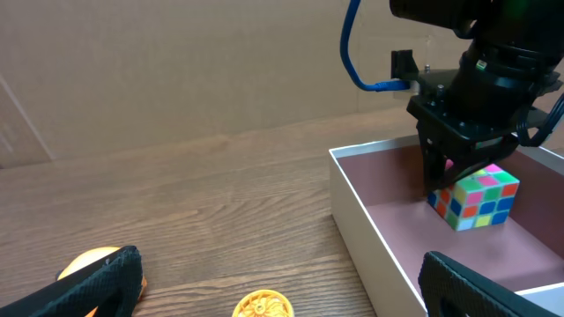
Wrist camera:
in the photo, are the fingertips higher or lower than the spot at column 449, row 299 The fingertips are higher in the photo.
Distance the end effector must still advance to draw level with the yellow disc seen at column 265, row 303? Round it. It's 9 cm.
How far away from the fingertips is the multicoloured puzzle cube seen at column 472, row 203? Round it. The gap is 27 cm.
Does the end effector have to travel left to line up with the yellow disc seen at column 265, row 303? Yes
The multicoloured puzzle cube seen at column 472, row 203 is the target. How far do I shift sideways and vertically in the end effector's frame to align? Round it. It's 19 cm right and 9 cm down.
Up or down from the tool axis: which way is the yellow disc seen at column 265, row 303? Shift down.
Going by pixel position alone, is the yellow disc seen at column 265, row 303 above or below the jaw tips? In the photo, the yellow disc seen at column 265, row 303 is below the jaw tips.
